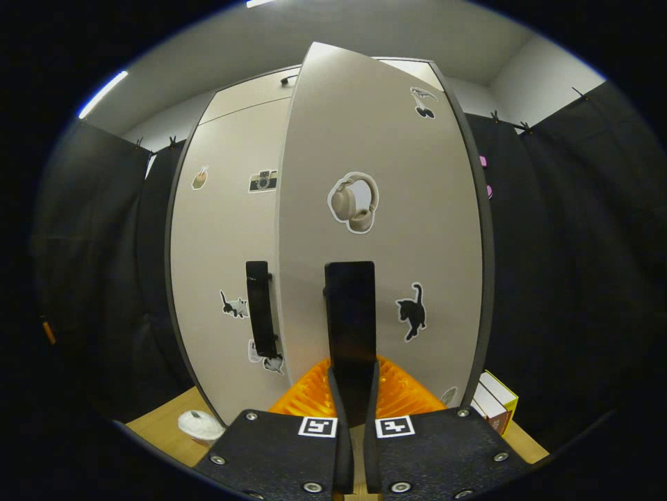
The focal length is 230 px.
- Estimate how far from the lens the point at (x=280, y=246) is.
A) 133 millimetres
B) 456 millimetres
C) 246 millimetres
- A
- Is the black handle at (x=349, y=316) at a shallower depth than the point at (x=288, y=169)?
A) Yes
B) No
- A
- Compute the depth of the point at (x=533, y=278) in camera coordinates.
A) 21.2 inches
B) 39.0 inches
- A
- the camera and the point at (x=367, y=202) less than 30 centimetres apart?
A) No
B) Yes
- B
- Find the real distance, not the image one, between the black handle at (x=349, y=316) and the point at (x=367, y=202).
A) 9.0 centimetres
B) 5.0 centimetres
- A
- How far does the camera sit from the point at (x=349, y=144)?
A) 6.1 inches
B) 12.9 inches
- A
